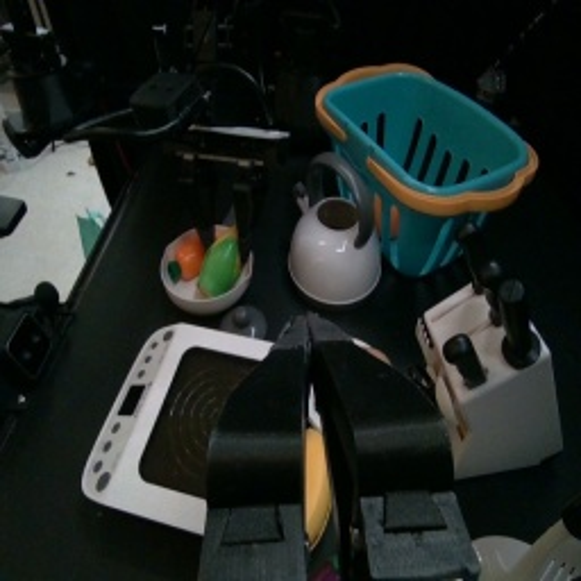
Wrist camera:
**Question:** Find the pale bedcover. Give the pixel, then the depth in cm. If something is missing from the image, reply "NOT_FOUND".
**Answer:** NOT_FOUND

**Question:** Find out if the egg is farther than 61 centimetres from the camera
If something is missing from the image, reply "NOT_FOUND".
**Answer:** NOT_FOUND

**Question:** Nearer to camera: point (x=228, y=307), or point (x=550, y=511)?
**Answer:** point (x=550, y=511)

